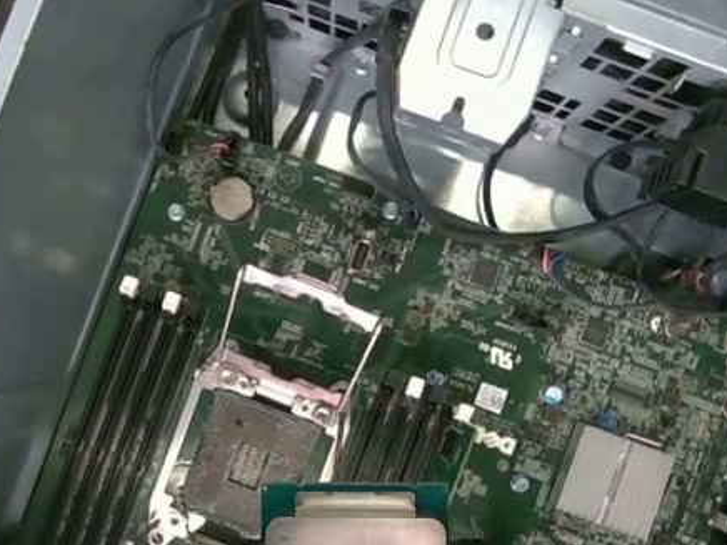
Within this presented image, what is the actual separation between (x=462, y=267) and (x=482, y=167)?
54 millimetres

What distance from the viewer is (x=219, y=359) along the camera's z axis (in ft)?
0.97

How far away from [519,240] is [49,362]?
21.3 cm

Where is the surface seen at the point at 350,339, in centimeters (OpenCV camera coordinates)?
(-0.6, 3.1, 30.8)

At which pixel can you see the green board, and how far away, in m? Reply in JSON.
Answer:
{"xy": [522, 322], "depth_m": 0.313}

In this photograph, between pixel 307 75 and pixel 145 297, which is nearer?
pixel 145 297

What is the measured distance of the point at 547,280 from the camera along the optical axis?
12.43 inches

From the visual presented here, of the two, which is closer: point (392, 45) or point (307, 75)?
point (392, 45)

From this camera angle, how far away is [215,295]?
12.07 inches

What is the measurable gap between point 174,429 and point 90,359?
0.05m

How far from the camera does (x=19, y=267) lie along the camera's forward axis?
21.9cm

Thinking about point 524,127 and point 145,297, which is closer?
point 145,297

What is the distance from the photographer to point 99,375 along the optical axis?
296mm

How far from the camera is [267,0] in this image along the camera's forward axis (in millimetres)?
313

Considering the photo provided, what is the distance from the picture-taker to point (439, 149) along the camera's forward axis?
0.33m

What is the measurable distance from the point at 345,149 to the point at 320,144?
1.3 cm

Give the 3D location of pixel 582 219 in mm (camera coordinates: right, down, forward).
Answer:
(107, -26, 333)

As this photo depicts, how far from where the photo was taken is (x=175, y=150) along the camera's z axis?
1.004 feet
